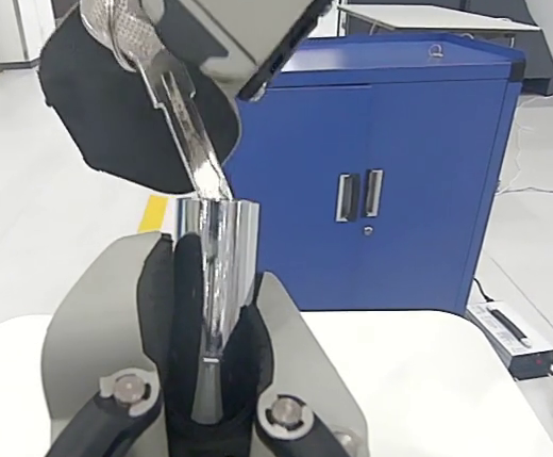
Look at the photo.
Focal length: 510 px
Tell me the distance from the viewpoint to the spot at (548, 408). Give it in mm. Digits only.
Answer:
1314
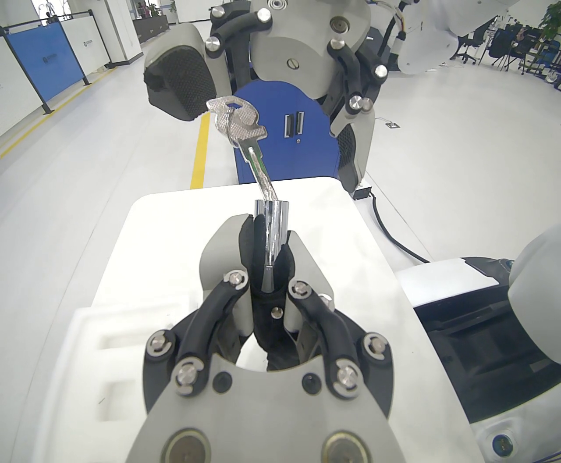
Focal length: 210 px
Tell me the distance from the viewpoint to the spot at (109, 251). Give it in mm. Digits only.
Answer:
1201
